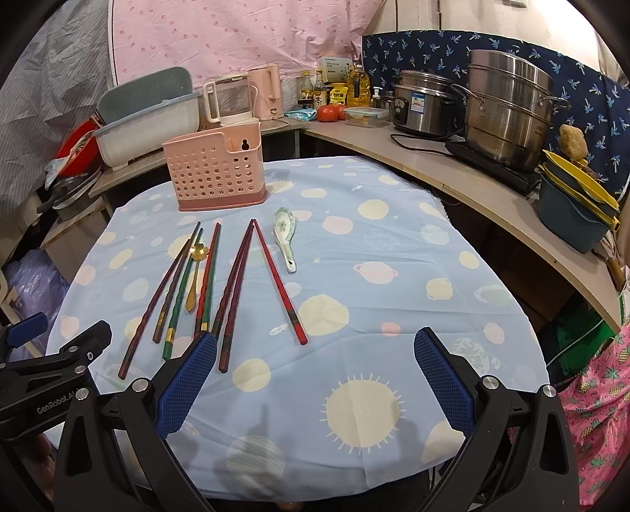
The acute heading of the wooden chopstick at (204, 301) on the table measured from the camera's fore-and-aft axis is 11°.
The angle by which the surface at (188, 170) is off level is 90°.
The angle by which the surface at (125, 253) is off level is 0°.
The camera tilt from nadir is 50°.
